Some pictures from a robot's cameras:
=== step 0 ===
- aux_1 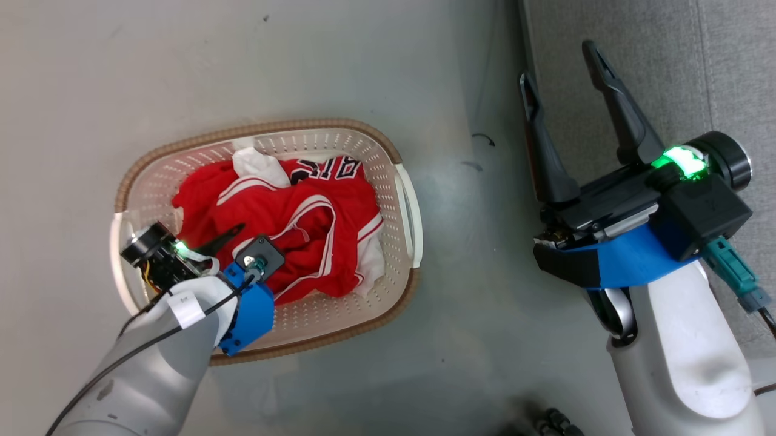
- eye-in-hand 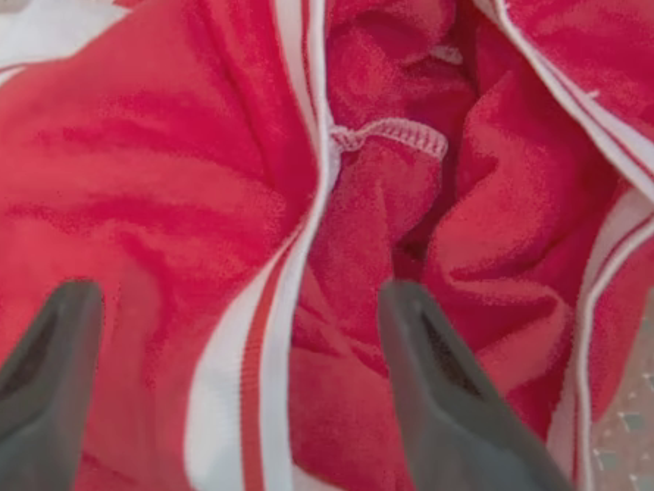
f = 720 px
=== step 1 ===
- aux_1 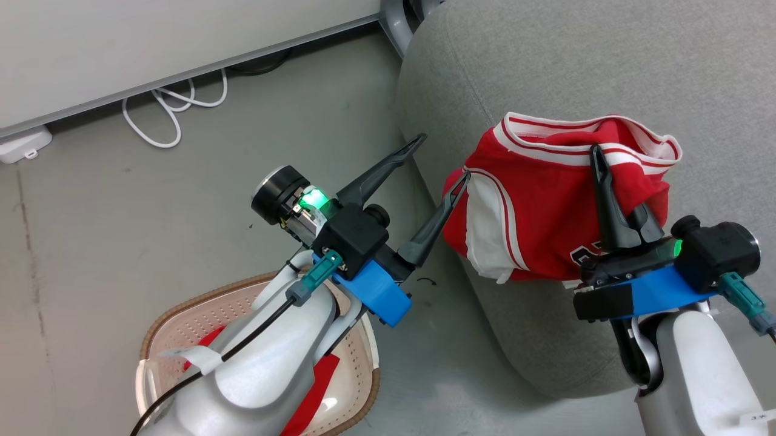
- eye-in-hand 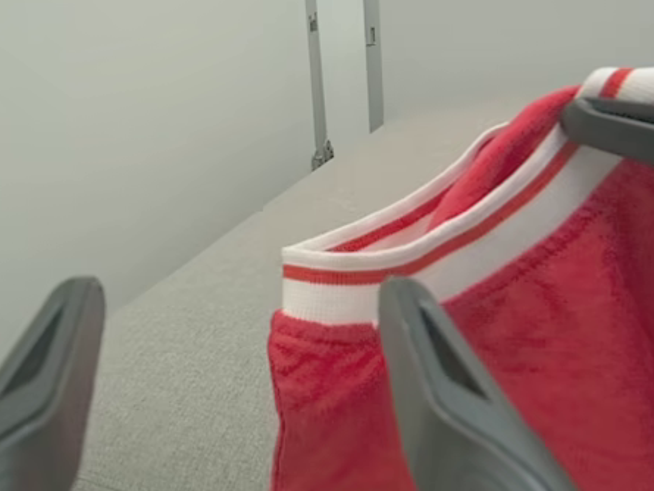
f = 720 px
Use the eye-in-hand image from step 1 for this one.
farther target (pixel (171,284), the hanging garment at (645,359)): pixel (171,284)
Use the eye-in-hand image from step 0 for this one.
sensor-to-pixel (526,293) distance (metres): 0.16
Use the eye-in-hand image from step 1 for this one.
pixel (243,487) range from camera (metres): 0.38
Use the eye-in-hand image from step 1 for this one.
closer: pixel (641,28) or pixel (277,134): pixel (641,28)
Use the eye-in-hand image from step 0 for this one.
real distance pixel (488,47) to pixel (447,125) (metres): 0.02
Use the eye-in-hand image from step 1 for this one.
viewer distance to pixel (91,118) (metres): 0.88
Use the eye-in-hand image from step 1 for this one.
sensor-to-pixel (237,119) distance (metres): 1.23
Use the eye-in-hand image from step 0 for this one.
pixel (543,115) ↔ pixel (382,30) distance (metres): 0.04
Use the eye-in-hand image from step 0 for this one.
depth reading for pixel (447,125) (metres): 0.18
